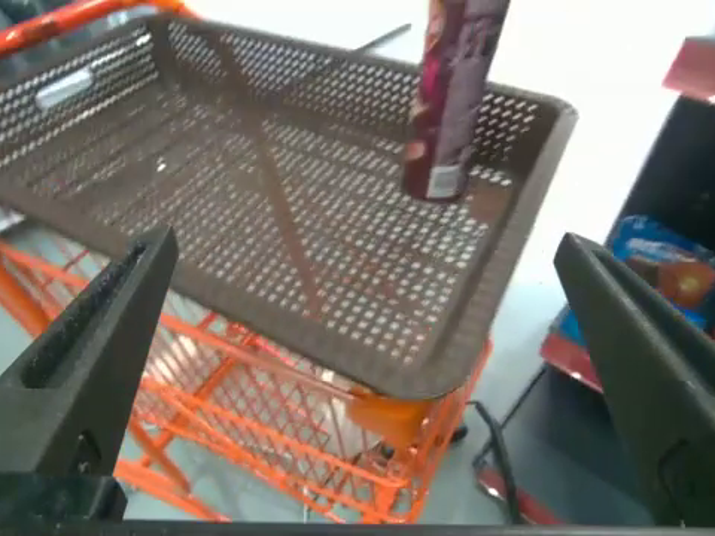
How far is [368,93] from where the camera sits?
0.541 metres

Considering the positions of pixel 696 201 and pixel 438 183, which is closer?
pixel 438 183

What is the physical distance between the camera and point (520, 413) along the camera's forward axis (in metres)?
1.100

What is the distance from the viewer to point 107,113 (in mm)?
577

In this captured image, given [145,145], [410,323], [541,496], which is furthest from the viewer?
[541,496]

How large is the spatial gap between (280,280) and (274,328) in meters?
0.125

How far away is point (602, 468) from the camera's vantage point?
1.008 meters

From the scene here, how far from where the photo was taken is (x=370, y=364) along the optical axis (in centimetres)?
26.9

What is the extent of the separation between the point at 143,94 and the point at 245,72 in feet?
0.453

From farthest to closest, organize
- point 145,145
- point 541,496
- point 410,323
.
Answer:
point 541,496, point 145,145, point 410,323

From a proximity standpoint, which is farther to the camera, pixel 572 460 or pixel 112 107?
pixel 572 460

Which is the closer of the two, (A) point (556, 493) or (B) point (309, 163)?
(B) point (309, 163)

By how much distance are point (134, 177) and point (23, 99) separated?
148mm

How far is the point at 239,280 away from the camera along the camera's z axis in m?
0.404

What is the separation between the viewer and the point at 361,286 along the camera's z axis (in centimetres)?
40.5

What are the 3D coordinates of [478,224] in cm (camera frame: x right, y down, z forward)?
(11.2, -4.1, 45.9)

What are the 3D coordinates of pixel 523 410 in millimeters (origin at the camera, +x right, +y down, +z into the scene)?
(369, 318, 1105)

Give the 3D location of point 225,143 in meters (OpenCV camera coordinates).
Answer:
(-0.150, -0.141, 0.544)

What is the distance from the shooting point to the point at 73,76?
537 millimetres

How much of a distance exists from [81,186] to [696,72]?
577mm

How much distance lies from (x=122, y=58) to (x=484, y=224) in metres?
0.481

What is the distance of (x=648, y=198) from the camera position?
2.584ft

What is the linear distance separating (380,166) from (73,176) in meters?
0.324
